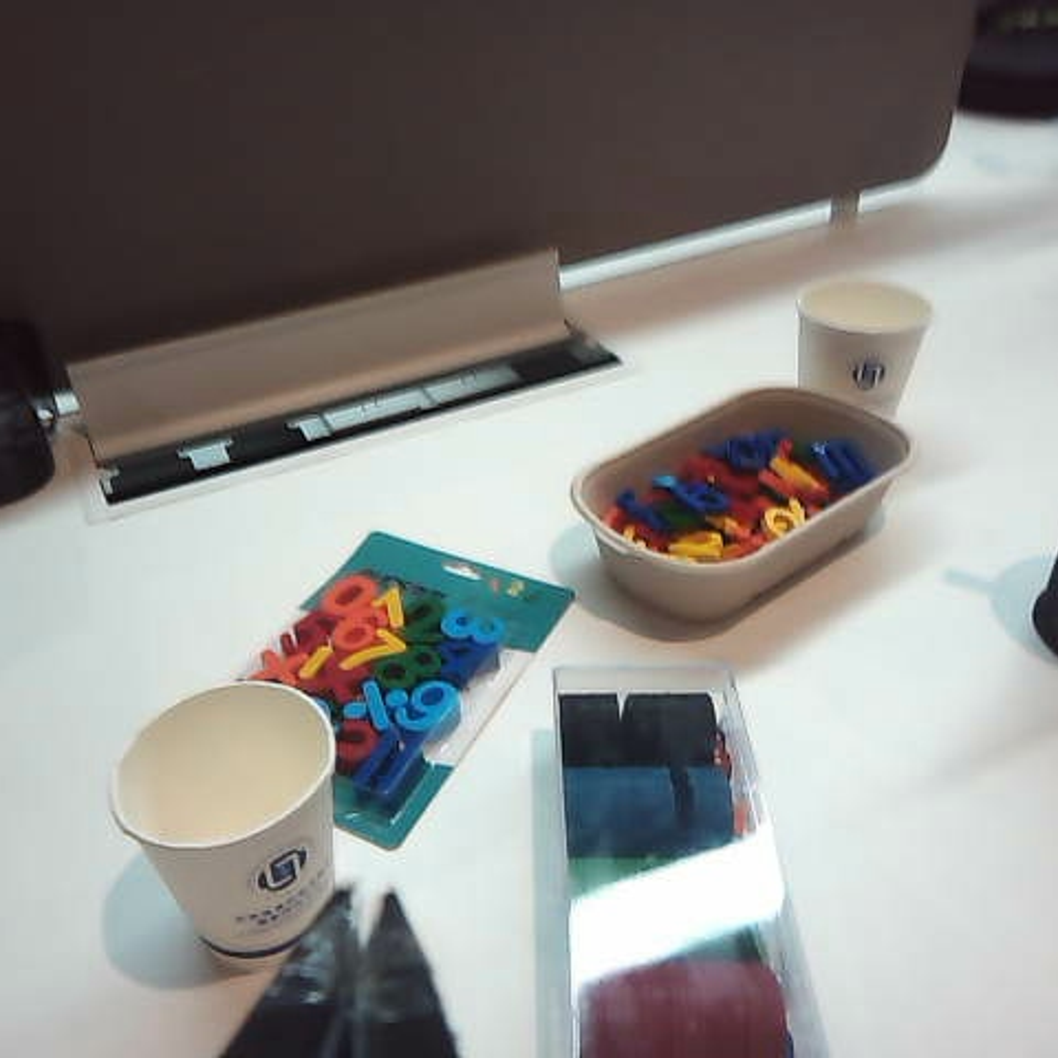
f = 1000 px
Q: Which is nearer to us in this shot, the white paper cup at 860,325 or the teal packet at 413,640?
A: the teal packet
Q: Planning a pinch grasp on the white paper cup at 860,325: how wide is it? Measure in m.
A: 0.068 m
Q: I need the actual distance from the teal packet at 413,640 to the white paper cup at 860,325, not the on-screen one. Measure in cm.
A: 34.4 cm
